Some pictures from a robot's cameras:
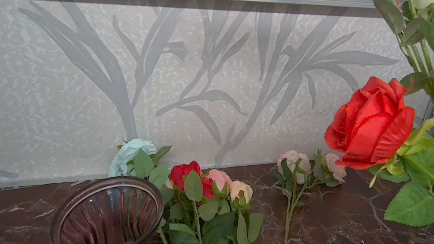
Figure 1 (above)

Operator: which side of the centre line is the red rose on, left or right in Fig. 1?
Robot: Right.
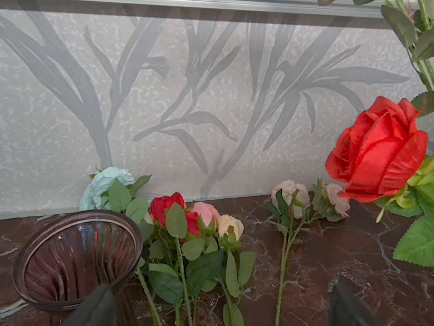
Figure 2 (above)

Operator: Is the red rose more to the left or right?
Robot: Right.
